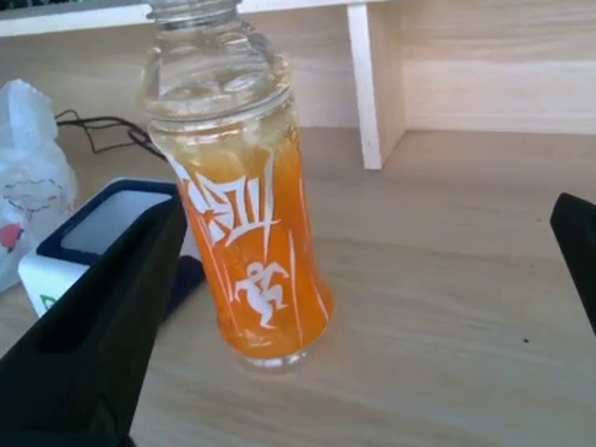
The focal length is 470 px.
Question: How far from the camera would you say the surface at [321, 120] is in inches? A rough figure will do.
Answer: 22 inches

Question: Checking: how far is the surface at [318, 191] from my camera right now in inches? A rough figure will do.
Answer: 17 inches

Question: Which one is less deep in the scene, the surface at [531, 272] or the surface at [327, 441]?
Answer: the surface at [327, 441]

Question: distance from camera to the surface at [109, 32] in inches? A rough figure will do.
Answer: 24 inches

Question: Checking: how far is the surface at [521, 371] from my camera right now in inches? A rough figure will do.
Answer: 9 inches

Question: Distance of the surface at [318, 191] relative to the surface at [321, 120] in inches? A rough figure will do.
Answer: 6 inches

Question: Report the depth value at the surface at [423, 446]. Answer in inches. A rough figure will do.
Answer: 8 inches

